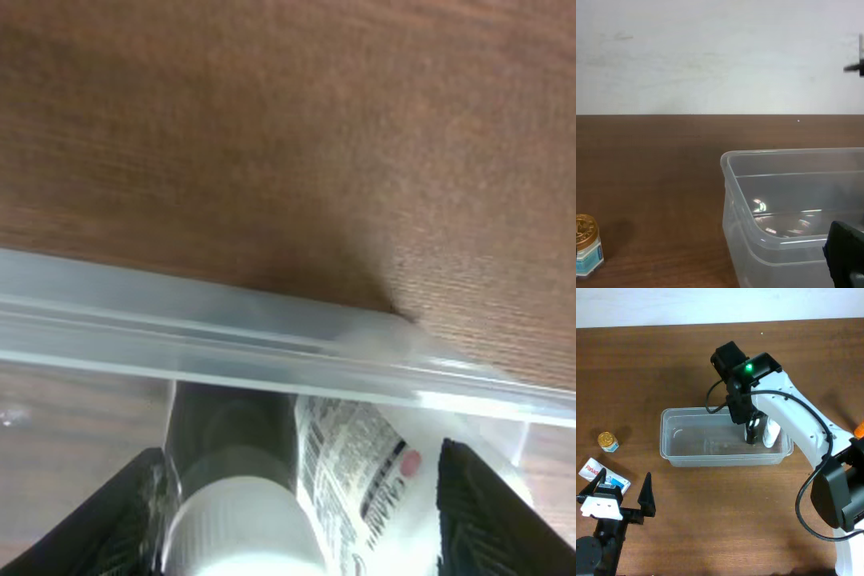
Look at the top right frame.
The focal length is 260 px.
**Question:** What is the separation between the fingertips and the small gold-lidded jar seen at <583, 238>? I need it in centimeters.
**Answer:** around 19.1 centimeters

